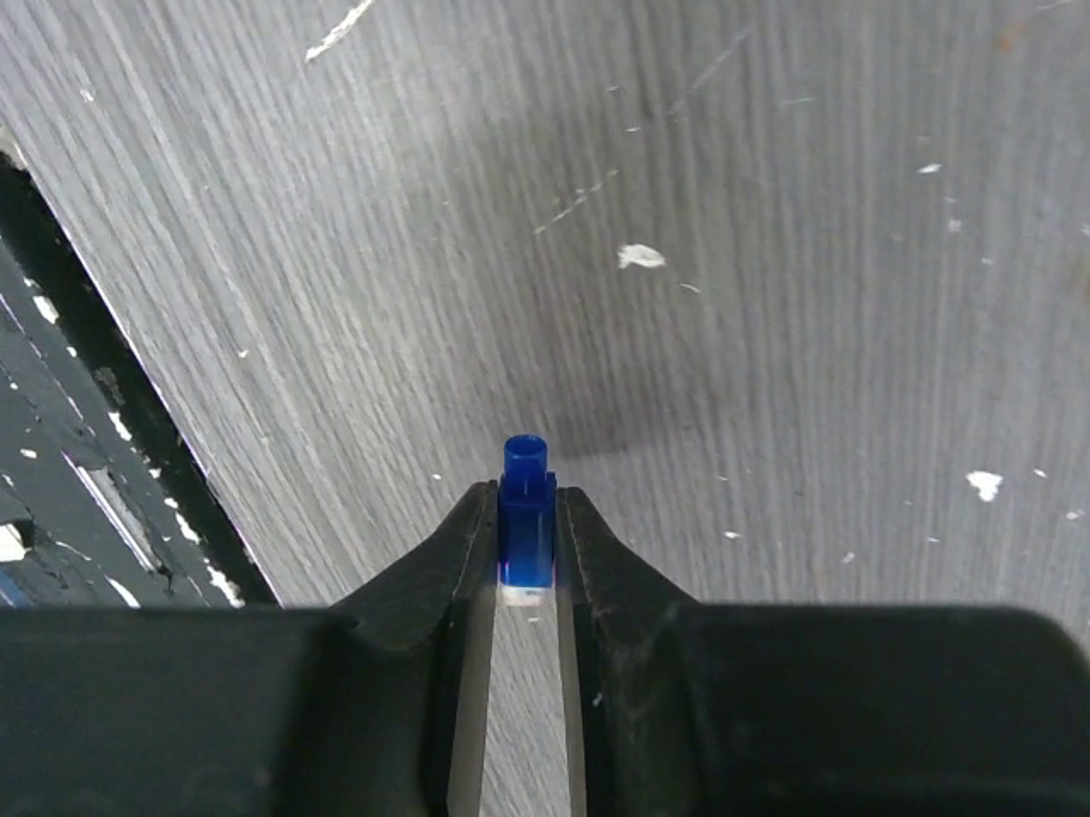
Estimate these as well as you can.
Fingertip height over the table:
0.016 m
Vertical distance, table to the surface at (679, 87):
0.000 m
